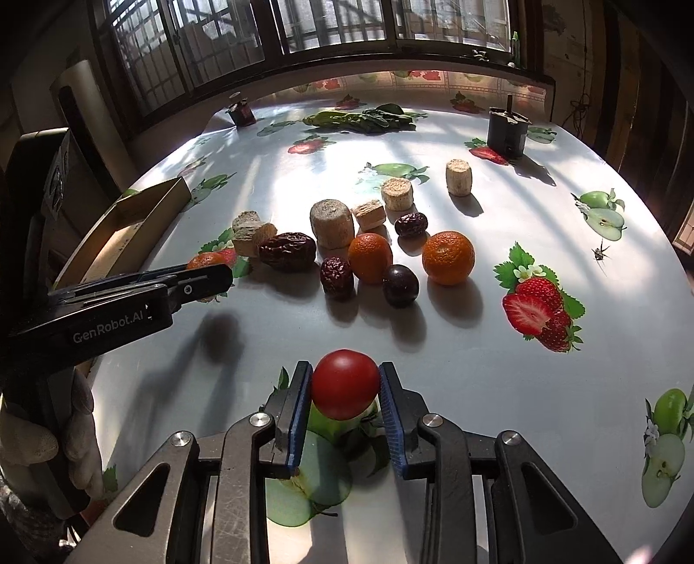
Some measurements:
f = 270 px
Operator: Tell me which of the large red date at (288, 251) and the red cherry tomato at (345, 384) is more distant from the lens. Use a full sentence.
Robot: Measured from the camera, the farther of the large red date at (288, 251) and the red cherry tomato at (345, 384) is the large red date.
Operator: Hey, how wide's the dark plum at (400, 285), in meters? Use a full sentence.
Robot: Measured across, the dark plum at (400, 285) comes to 0.021 meters.
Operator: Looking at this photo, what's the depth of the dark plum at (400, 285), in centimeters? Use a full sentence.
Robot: The dark plum at (400, 285) sits 14.8 centimeters from the camera.
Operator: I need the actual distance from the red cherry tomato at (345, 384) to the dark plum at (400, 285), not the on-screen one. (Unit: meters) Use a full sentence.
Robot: Taking depth into account, the red cherry tomato at (345, 384) and the dark plum at (400, 285) are 0.069 meters apart.
